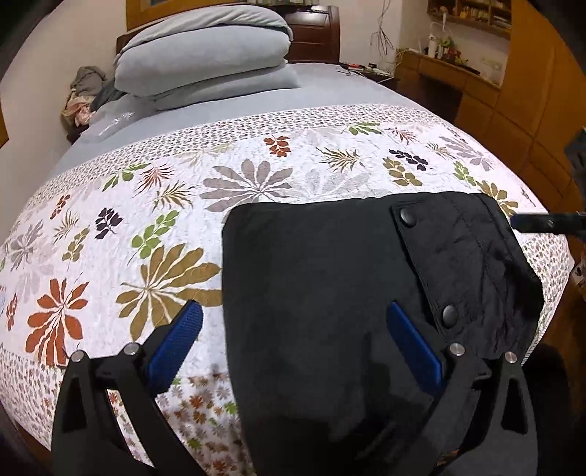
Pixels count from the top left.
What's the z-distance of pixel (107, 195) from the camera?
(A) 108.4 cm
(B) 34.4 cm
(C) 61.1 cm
(B) 34.4 cm
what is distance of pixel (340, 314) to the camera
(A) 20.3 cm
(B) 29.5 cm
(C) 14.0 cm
(C) 14.0 cm
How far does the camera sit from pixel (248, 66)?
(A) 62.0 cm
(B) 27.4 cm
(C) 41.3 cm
(A) 62.0 cm
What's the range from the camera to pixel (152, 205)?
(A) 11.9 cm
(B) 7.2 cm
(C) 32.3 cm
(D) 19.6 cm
(C) 32.3 cm
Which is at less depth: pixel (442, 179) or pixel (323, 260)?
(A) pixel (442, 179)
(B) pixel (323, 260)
(B) pixel (323, 260)
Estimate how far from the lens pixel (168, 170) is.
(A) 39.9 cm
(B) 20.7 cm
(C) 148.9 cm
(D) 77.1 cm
(A) 39.9 cm
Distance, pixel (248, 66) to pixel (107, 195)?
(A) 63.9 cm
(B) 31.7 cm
(A) 63.9 cm
